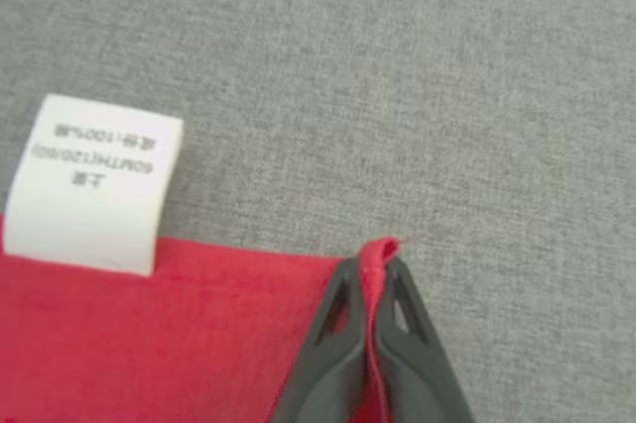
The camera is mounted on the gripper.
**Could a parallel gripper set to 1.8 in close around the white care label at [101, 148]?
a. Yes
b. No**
a

